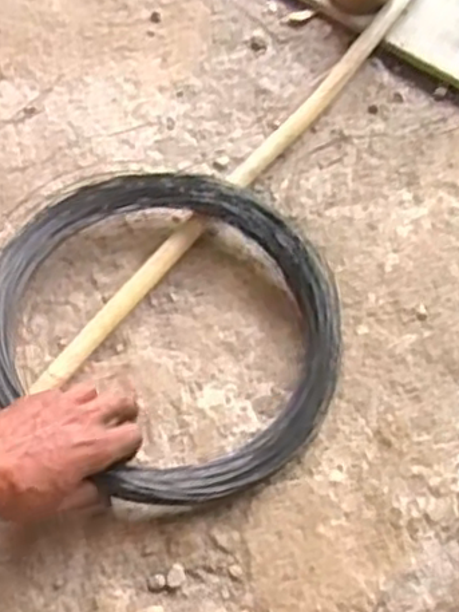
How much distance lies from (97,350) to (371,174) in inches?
12.98

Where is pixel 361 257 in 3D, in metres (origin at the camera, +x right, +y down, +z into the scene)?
(0.122, -0.044, 0.798)

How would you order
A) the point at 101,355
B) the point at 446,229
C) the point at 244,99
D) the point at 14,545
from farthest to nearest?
the point at 244,99 > the point at 446,229 > the point at 101,355 > the point at 14,545

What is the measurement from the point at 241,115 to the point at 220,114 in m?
0.02

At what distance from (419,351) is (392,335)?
2.7cm

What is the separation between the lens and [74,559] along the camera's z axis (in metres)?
0.65

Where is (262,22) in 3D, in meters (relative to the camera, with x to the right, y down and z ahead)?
(0.037, -0.317, 0.965)

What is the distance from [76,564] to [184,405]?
15.8 cm

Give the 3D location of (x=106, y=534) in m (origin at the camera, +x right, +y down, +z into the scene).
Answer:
(-0.097, 0.180, 0.661)

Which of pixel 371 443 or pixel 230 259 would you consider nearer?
pixel 371 443

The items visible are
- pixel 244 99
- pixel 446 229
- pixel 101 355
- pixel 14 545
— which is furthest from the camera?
pixel 244 99

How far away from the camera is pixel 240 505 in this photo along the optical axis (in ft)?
2.21

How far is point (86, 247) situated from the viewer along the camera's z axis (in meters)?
0.79

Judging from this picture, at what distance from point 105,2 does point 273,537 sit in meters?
0.63

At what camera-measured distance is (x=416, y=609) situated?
2.120 feet

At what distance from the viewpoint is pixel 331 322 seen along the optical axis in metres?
0.72

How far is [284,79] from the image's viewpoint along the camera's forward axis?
36.29 inches

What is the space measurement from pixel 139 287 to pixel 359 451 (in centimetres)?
23.9

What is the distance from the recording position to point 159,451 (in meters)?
0.70

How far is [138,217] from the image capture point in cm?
80.1

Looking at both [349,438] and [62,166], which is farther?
[62,166]

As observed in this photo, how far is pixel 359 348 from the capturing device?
0.75 meters

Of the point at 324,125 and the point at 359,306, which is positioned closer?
the point at 359,306
